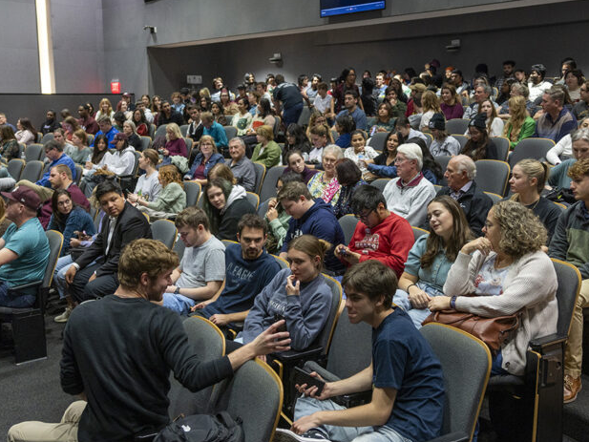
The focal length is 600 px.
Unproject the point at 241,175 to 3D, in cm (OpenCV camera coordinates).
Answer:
(-52, -45, 584)

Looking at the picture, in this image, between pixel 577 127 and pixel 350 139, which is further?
pixel 350 139

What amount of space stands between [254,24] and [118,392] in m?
10.3

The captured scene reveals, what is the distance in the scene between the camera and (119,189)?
14.0 ft

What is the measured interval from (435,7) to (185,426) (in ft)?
26.7

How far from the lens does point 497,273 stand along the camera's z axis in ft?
8.88

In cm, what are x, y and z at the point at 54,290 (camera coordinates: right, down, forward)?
(-215, 62, 543)

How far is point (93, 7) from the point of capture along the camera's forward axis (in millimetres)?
14580

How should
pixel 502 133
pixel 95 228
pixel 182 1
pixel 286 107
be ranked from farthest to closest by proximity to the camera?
1. pixel 182 1
2. pixel 286 107
3. pixel 502 133
4. pixel 95 228

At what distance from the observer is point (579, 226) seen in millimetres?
3238

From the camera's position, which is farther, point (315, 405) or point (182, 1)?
point (182, 1)

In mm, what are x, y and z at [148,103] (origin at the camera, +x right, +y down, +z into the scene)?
(-2801, -2258, 11401)

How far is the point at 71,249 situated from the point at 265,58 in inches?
433

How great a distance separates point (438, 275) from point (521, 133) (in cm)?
311

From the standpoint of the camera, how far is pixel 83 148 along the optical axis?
8.52 m

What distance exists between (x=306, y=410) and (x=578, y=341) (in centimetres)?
150

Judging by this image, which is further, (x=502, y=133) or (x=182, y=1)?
(x=182, y=1)

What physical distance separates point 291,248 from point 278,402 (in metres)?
1.01

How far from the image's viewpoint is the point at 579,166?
3.09 meters

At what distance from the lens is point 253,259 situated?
3274 mm

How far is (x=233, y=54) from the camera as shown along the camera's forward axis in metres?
15.6

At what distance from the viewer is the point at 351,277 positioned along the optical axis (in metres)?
2.13

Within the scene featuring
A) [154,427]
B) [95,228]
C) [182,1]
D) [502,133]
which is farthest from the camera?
[182,1]
